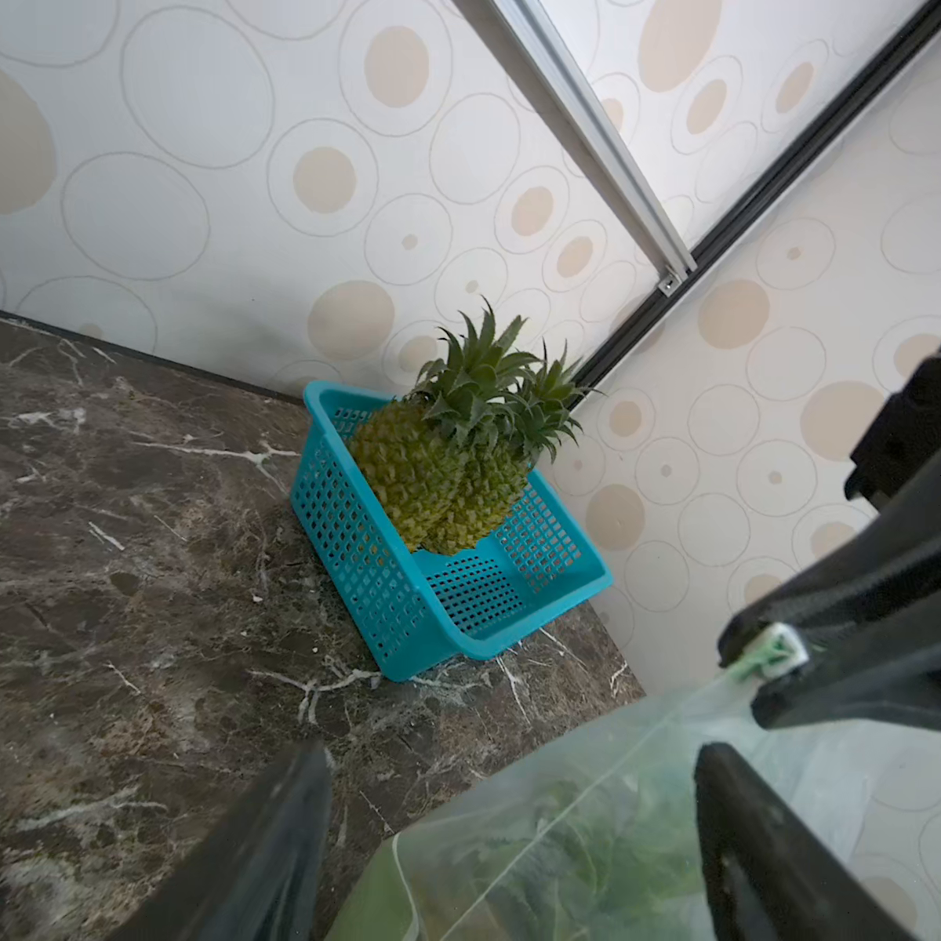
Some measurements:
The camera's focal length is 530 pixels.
- how far forward along the tool axis is the teal basket at (432,605) relative to the finger tips
A) 0.318m
B) 0.446m
C) 0.226m
D) 0.626m
- C
- to reach the teal basket at (432,605) do the jaws go right?
A) Yes
B) No
- B
- How far is the pineapple at (537,419) in front of your fingers, counting only the direction they point?
A) 0.137m
B) 0.433m
C) 0.201m
D) 0.295m
- B
- What left-right shift would put the TCP in line with the pineapple at (537,419)?
A) 0.031m right
B) 0.031m left
- A
